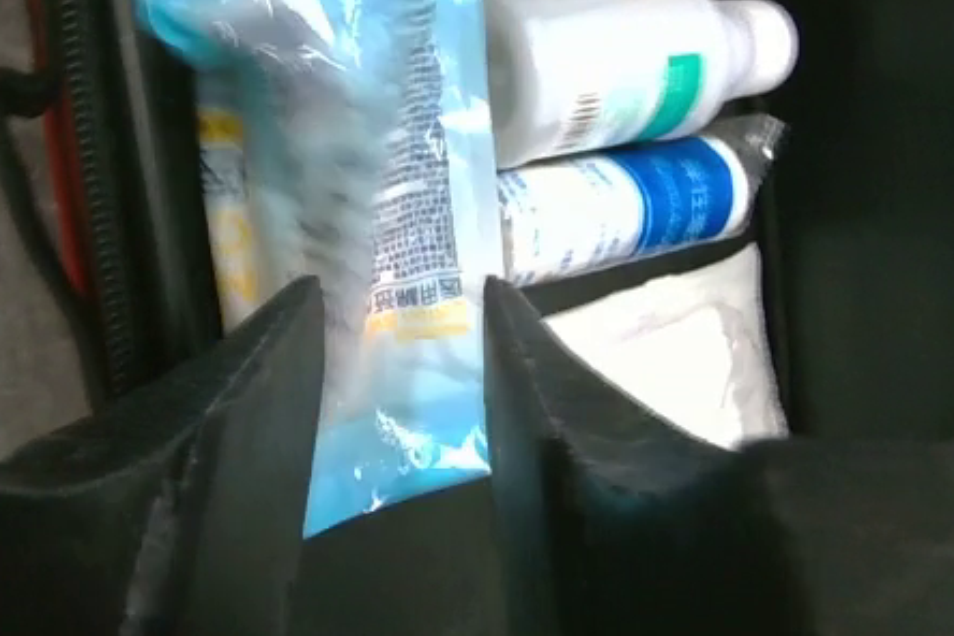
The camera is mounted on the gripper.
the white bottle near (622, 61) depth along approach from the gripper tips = 75 mm
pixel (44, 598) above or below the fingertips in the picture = below
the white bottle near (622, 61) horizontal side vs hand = right
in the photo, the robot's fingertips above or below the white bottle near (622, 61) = below
